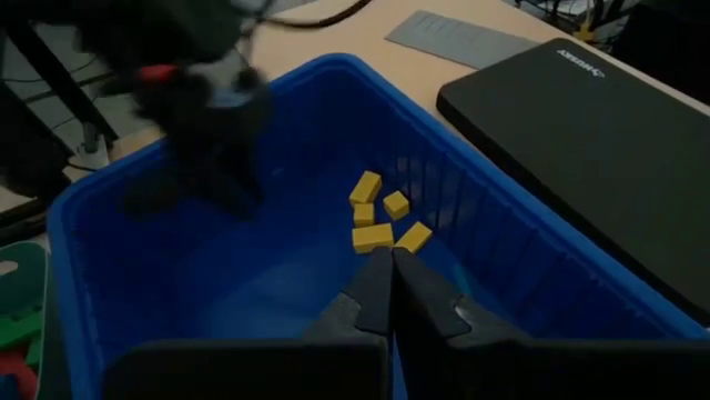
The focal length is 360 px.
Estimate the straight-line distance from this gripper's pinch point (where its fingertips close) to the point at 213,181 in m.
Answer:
0.27

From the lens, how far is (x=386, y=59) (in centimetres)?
88.3

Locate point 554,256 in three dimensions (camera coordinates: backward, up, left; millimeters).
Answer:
(-340, -52, -187)

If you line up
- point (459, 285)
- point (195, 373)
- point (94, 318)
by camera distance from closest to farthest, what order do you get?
point (195, 373)
point (94, 318)
point (459, 285)

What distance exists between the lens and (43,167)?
0.56 meters

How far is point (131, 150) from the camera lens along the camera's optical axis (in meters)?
0.77

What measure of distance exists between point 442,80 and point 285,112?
0.44m

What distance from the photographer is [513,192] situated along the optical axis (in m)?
0.35

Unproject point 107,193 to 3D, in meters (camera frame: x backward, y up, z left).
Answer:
(-0.445, 0.009, 0.313)

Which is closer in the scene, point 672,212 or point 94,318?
point 94,318

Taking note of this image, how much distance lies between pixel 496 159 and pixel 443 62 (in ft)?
1.11

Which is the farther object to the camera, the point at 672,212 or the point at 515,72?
the point at 515,72

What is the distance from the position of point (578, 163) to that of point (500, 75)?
10.61 inches

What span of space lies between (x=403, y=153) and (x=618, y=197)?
339 millimetres

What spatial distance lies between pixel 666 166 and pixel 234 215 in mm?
656

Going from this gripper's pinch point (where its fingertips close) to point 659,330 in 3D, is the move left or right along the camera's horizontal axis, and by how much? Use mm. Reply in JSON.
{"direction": "right", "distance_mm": 227}

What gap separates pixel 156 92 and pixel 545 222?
14.38 inches

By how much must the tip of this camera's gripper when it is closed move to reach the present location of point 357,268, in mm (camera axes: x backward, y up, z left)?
(-435, -83, 11)

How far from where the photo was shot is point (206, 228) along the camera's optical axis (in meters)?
0.58

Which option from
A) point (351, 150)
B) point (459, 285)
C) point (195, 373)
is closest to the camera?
point (195, 373)

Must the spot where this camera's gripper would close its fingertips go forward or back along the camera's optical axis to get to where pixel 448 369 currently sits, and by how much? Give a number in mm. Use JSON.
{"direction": "back", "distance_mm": 52}

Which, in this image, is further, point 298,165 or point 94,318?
point 298,165

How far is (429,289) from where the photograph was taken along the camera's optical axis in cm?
7.7

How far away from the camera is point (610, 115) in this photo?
2.140 feet

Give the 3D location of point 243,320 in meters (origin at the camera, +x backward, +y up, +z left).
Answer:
(-0.514, -0.171, 0.164)

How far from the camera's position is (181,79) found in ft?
0.98

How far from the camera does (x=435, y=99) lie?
782mm
